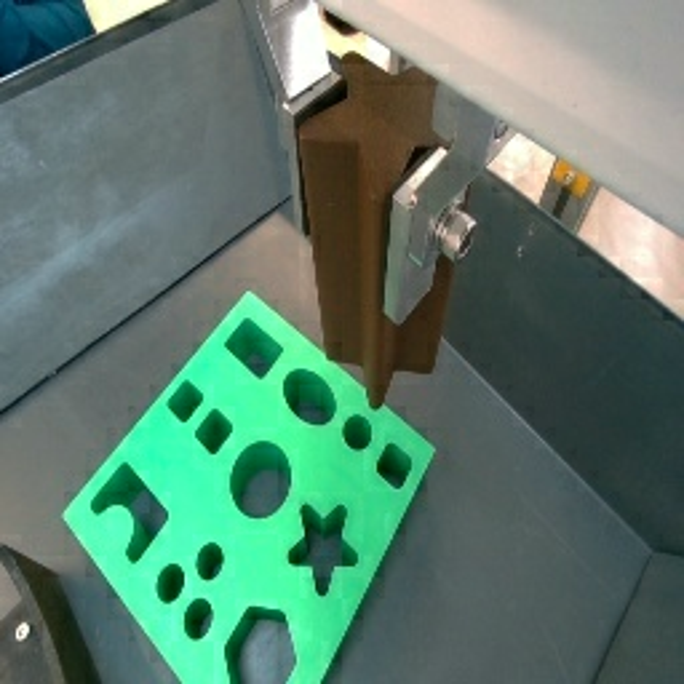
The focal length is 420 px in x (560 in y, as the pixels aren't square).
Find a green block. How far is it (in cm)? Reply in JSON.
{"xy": [175, 522], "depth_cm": 34.5}
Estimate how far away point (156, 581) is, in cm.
32.5
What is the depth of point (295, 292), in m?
0.514
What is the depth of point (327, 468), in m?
0.367
